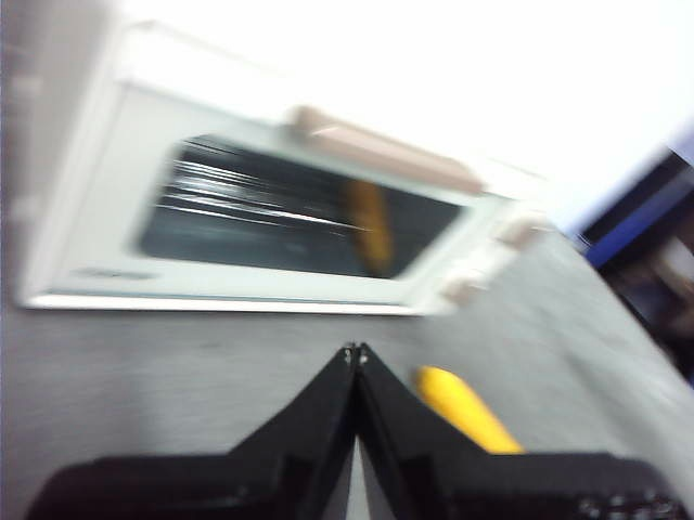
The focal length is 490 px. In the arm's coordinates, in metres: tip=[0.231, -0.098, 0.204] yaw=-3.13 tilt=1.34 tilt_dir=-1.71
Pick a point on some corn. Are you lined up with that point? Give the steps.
Corn: pixel (461, 406)
Spot straight below the gripper: below the image
Offset right in the image ≈ 0.200 m
Offset up in the image ≈ 0.173 m
Image right, in the arm's axes = (cos(yaw), sin(yaw)) = (cos(-3.13), sin(-3.13)) = (-1.000, -0.012)
Image up, in the arm's axes = (-sin(yaw), cos(yaw)) = (0.012, -1.000)
Move = offset right * image right + offset up * image up = 0.200 * (-1.000, -0.012) + 0.173 * (0.012, -1.000) = (-0.198, -0.175) m
New position = tip + move = (0.231, -0.098) + (-0.198, -0.175) = (0.033, -0.273) m
Length of the move = sqrt((-0.198)^2 + (-0.175)^2) = 0.264 m
Lined up (within 0.02 m)? 0.264 >= 0.02, so no
